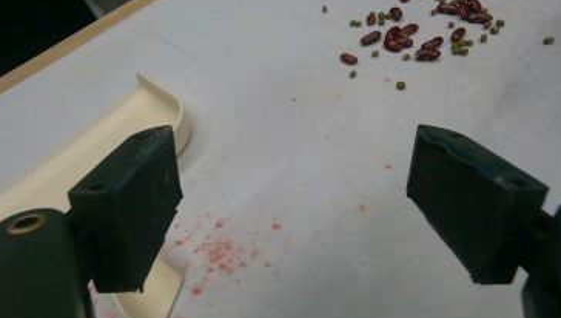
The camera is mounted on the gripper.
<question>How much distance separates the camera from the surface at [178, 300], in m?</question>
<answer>0.162</answer>
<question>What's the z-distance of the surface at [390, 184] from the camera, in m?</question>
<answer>0.175</answer>
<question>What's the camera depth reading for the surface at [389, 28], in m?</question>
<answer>0.259</answer>
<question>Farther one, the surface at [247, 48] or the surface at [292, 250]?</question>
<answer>surface at [247, 48]</answer>
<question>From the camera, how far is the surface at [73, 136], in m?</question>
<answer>0.265</answer>
